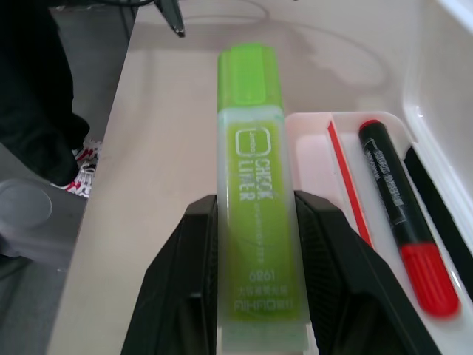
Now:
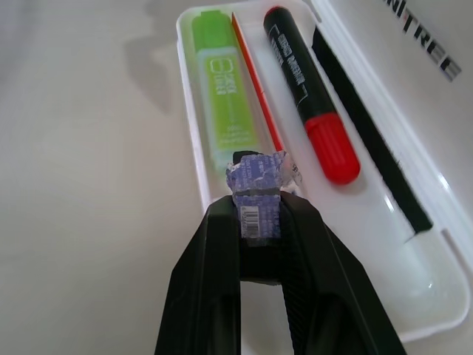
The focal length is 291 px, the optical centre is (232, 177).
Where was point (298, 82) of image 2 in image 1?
[396, 204]
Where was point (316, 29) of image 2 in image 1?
[412, 148]
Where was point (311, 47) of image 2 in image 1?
[403, 161]
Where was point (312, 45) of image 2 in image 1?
[404, 159]
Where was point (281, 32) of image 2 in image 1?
[378, 148]
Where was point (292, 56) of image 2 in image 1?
[389, 176]
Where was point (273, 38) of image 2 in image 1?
[369, 150]
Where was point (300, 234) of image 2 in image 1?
on the gripper
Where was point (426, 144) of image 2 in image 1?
out of view
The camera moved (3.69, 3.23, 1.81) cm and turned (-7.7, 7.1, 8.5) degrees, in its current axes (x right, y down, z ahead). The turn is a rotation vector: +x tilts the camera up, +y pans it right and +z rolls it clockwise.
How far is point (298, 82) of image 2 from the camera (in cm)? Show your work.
In image 1: (396, 204)
Lens distortion: small
Corrected for the turn = (396, 204) rotated by (7.7, -7.1, -8.5) degrees = (351, 144)
Parallax in y = 144 - 82 = 62 px
Pixels from centre = 144 - 177 = -33 px
Depth = (focal length * move down - pixels from centre * move ahead) / parallax = (291 * 3.23 - (-33) * 1.81) / 62 = (939.93 - (-59.73)) / 62 = 999.66 / 62 = 16.1 cm
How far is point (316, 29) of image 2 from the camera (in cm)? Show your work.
In image 1: (412, 148)
Lens distortion: small
Corrected for the turn = (412, 148) rotated by (7.7, -7.1, -8.5) degrees = (361, 88)
Parallax in y = 88 - 29 = 59 px
Pixels from centre = 88 - 177 = -89 px
Depth = (focal length * move down - pixels from centre * move ahead) / parallax = (291 * 3.23 - (-89) * 1.81) / 59 = (939.93 - (-161.09)) / 59 = 1101.02 / 59 = 18.7 cm
